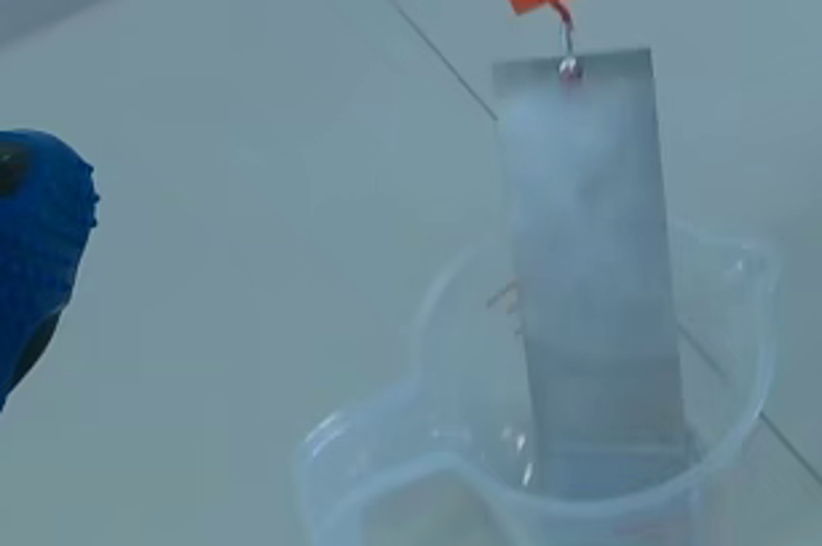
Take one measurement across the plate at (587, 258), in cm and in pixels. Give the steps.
True size: about 4.3 cm
Opposite edges: (515, 281), (670, 266)
Size in pixels = sqrt((670 - 515)^2 + (281 - 266)^2) = 156 px
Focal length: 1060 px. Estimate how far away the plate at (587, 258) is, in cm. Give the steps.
Distance from the camera = focal length * true size / size in pixels = 1060 * 4.3 / 156 = 29.2 cm
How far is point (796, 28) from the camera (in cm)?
46.1
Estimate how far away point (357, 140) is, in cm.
46.9
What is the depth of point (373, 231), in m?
0.429
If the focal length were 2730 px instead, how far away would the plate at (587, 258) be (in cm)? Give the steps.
Distance from the camera = focal length * true size / size in pixels = 2730 * 4.3 / 156 = 75.2 cm
